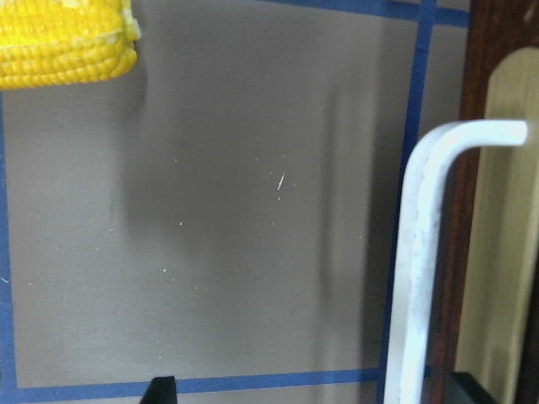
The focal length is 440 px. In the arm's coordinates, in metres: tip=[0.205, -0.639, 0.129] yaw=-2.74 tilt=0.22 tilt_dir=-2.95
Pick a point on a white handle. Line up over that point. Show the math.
White handle: pixel (413, 310)
Going straight down, the gripper lands at: (251, 287)
Error right in the image ≈ 0.028 m
Error up in the image ≈ 0.033 m (measured parallel to the ground, though from here the point appears below the landing spot)
Image right, in the arm's axes = (cos(yaw), sin(yaw)) = (cos(-2.74), sin(-2.74)) = (-0.920, -0.391)
Image up, in the arm's axes = (-sin(yaw), cos(yaw)) = (0.391, -0.920)
Move = error right × image right + error up × image up = 0.028 × (-0.920, -0.391) + 0.033 × (0.391, -0.920) = (-0.013, -0.041) m
Target = tip + move = (0.205, -0.639) + (-0.013, -0.041) = (0.192, -0.680) m
Distance to move = √((-0.013)² + (-0.041)²) = 0.043 m
Lined up before moving (within 0.02 m)? 0.043 ≥ 0.02, so no
